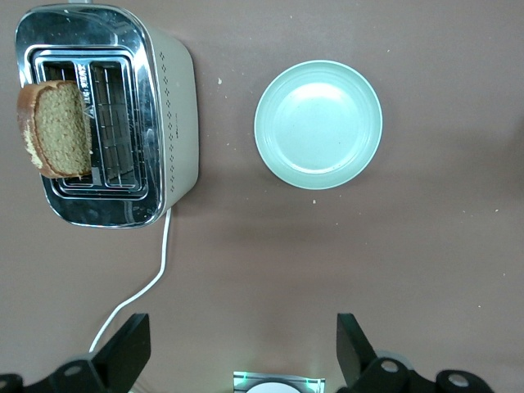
Should a rope on the toaster be pulled rightwards to centre it in the frame? Return JSON.
Answer: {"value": "yes"}
Which side of the toaster do I put my fingers on to slide it closer to the gripper, left or right, in the camera view? Return JSON.
Answer: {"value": "left"}
